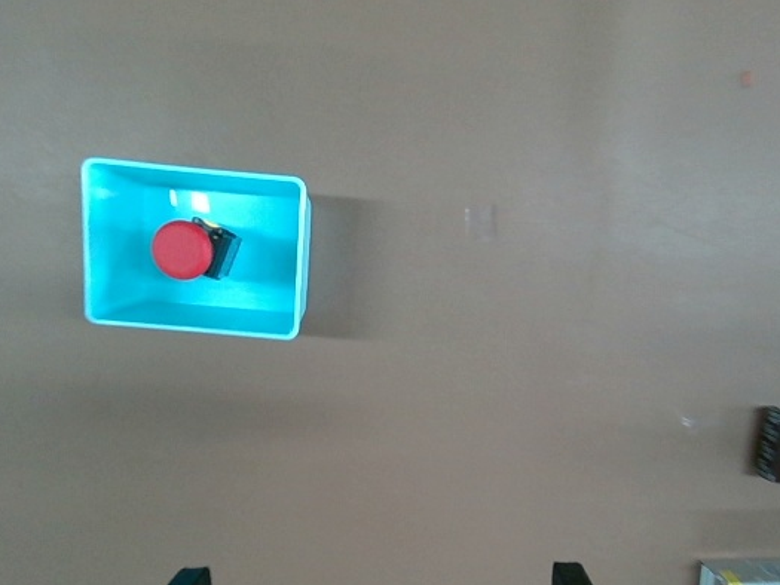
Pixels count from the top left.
Should a person facing the camera turn left to look at the red button located at 182,244?

no

Suppose the right side of the image were blacked out. Would the part of the blue bin located at 131,198 be hidden?

no

